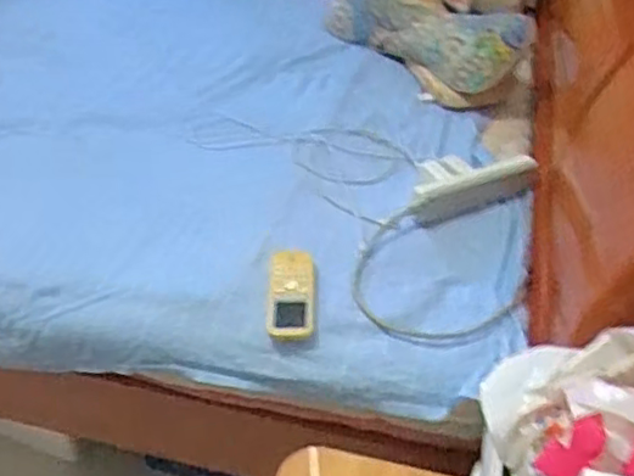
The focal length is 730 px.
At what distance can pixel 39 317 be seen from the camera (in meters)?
0.921

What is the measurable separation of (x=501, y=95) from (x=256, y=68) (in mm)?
438

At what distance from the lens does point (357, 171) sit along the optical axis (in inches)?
43.99

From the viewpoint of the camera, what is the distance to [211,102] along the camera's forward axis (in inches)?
48.09

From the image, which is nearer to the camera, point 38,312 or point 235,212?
point 38,312

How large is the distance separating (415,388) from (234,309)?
23.8 centimetres

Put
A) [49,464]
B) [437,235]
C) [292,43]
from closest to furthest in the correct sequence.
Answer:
[437,235], [49,464], [292,43]

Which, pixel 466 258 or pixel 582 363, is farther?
pixel 466 258

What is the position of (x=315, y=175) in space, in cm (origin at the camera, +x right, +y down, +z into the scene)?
(-0.2, -9.4, 111.1)

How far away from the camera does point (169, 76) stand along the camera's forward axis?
1.356m

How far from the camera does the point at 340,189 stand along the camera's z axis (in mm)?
1084

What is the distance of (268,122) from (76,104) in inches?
12.96

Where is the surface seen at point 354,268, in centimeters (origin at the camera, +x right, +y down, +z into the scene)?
(4.9, 3.9, 95.0)

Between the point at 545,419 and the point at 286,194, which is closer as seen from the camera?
the point at 545,419

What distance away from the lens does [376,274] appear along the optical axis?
93.7 centimetres

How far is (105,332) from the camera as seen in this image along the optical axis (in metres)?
0.906

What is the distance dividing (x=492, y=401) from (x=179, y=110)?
768 millimetres

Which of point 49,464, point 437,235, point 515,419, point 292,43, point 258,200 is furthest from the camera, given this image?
point 292,43

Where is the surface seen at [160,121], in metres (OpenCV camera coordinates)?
(-0.263, -0.197, 1.242)

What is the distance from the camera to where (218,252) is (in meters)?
1.062

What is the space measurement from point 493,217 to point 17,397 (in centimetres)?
69.9

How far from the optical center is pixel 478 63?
1218mm

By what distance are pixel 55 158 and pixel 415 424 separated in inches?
28.47
